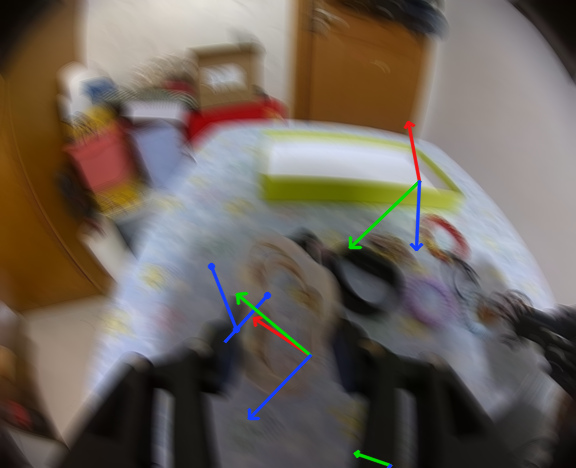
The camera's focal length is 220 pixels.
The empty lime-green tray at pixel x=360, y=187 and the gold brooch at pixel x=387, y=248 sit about 76 millimetres from each other.
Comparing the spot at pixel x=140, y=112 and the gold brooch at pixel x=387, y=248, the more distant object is the spot at pixel x=140, y=112.
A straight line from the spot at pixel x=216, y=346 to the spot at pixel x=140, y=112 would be 777 millimetres long.
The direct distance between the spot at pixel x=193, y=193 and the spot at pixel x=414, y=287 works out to 268 millimetres.
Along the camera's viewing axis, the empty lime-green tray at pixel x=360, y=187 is 230 millimetres out.
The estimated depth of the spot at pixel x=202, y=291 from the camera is 168 millimetres.
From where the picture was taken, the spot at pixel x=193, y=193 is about 260 millimetres away.
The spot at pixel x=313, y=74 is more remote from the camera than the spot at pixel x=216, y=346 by 708 millimetres.
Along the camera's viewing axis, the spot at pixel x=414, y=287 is 165 millimetres out.
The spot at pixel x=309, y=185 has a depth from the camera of 229 millimetres.
